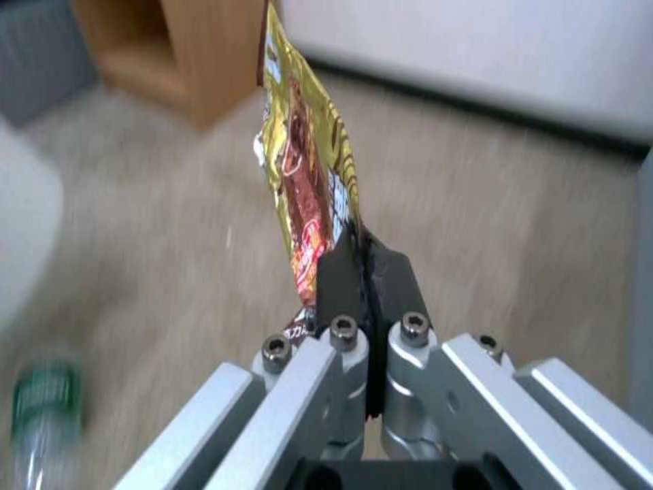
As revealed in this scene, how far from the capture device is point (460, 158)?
0.70m

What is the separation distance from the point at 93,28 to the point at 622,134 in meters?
1.20

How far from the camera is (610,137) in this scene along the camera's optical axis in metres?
0.61

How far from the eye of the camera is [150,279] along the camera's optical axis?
1.781ft

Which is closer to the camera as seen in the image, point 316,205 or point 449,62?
point 316,205

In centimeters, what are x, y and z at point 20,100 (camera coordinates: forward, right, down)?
(81.7, -75.7, -26.9)

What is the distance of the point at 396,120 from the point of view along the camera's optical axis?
2.625ft

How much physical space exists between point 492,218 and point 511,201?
2.32 inches

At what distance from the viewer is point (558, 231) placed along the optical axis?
0.57 meters

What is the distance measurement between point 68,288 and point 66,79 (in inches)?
23.59

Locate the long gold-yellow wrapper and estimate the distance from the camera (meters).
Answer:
(306, 177), 0.179 meters

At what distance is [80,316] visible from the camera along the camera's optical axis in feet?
1.65

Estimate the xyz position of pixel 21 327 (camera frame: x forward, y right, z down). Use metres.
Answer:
(0.494, -0.458, 0.092)

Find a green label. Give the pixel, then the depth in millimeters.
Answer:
(44, 395), 373 millimeters

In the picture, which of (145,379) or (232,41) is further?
(232,41)

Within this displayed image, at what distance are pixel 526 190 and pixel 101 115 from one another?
103.1 centimetres

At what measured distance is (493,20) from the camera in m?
0.62

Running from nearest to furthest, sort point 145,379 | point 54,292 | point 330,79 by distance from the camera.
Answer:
1. point 145,379
2. point 54,292
3. point 330,79

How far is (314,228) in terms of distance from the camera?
0.578 ft
